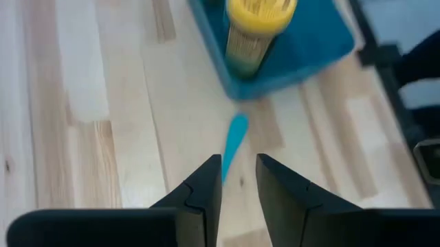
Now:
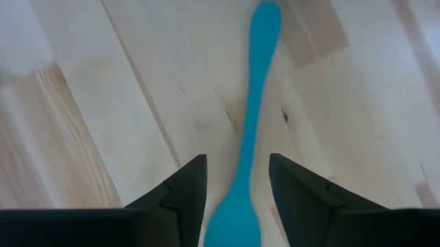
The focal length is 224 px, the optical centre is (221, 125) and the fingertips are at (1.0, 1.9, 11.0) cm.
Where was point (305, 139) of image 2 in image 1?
[251, 198]
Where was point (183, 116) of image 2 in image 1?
[180, 168]
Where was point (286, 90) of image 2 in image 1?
[244, 165]
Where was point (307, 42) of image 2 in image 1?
[260, 140]
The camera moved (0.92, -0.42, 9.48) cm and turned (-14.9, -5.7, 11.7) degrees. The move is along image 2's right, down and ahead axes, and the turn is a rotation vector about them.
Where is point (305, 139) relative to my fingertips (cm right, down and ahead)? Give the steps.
In image 1: (251, 198)
Lens distortion: small
Corrected for the turn = (251, 198) rotated by (14.9, 5.7, -11.7) degrees = (280, 129)
Disparity in x = 280 - 305 = -25 px
Pixels from centre = 280 - 221 = 59 px
Depth = (focal length * move right - pixels from centre * move ahead) / disparity = (224 * 0.92 - 59 * 9.48) / (-25) = (206.08 - 559.32) / (-25) = -353.24 / (-25) = 14.1 cm
Right of the camera = (x - centre x) * depth / focal length = (305 - 221) * 14.1 / 224 = 5.3 cm
Down from the camera = (y - centre y) * depth / focal length = (139 - 125) * 14.1 / 224 = 0.9 cm
Offset = (right, down, depth) - fingertips = (5.3, 0.9, 14.1) - (1.0, 1.9, 11.0) = (4.3, -1.0, 3.1) cm
Between the fingers? no
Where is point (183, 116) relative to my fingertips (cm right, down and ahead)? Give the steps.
In image 1: (180, 168)
Lens distortion: small
Corrected for the turn = (180, 168) rotated by (14.9, 5.7, -11.7) degrees = (207, 114)
Disparity in x = 207 - 183 = 24 px
Pixels from centre = 207 - 221 = -14 px
Depth = (focal length * move right - pixels from centre * move ahead) / disparity = (224 * 0.92 - (-14) * 9.48) / 24 = (206.08 - (-132.72)) / 24 = 338.8 / 24 = 14.1 cm
Right of the camera = (x - centre x) * depth / focal length = (183 - 221) * 14.1 / 224 = -2.4 cm
Down from the camera = (y - centre y) * depth / focal length = (116 - 125) * 14.1 / 224 = -0.6 cm
Offset = (right, down, depth) - fingertips = (-2.4, -0.6, 14.1) - (1.0, 1.9, 11.0) = (-3.4, -2.5, 3.1) cm
Between the fingers? no
